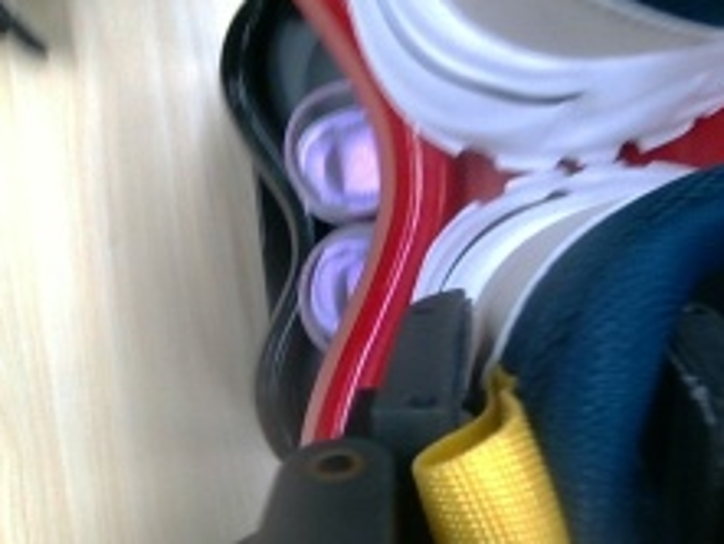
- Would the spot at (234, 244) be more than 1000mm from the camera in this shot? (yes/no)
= no
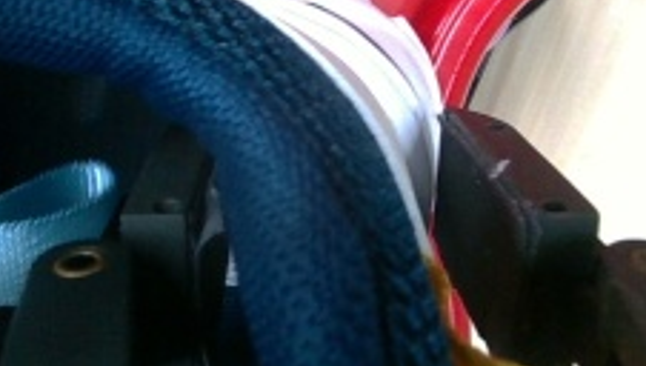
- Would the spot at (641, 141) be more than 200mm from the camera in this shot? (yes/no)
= yes
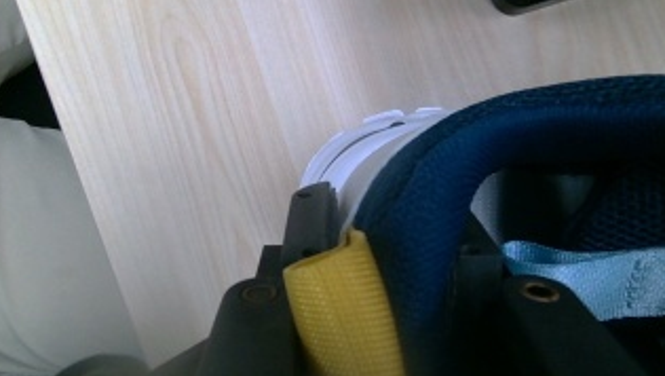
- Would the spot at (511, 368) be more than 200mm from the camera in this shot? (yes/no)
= no
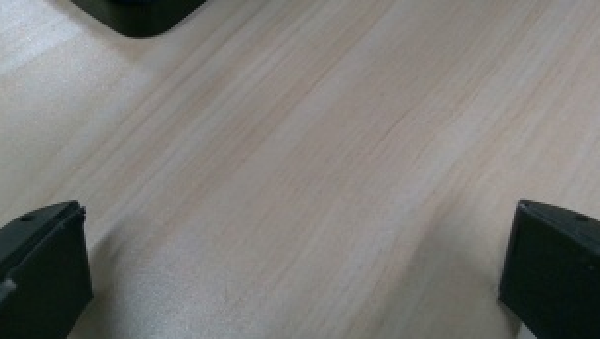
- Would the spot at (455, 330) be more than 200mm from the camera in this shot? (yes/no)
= no
